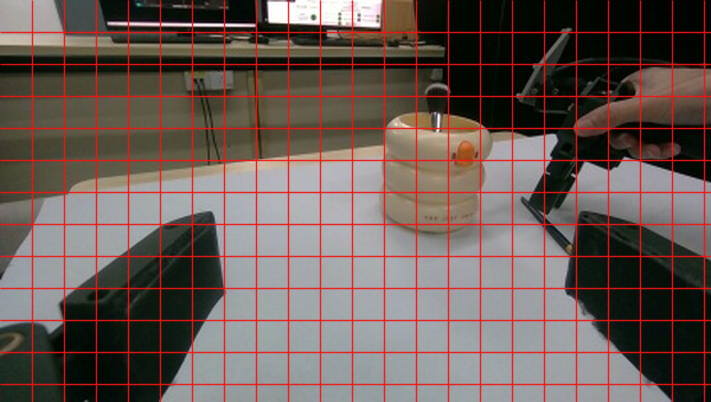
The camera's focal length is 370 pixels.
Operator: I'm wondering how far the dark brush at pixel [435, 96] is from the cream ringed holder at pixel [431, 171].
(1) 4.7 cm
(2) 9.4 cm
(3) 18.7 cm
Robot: (2)
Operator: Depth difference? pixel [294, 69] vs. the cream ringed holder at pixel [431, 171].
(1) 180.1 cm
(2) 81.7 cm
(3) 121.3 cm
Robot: (2)
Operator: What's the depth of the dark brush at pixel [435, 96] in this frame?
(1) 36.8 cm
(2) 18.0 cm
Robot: (1)
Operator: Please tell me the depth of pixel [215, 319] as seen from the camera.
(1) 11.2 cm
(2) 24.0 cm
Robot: (2)
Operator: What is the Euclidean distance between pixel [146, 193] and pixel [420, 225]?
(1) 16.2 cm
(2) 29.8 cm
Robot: (2)
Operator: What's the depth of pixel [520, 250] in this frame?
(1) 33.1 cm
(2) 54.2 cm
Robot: (1)
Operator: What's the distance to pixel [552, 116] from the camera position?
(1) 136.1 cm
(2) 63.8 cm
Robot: (1)
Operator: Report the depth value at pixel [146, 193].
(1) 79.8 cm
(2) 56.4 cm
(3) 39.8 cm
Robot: (3)
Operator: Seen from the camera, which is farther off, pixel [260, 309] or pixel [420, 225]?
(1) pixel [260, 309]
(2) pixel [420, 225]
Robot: (2)
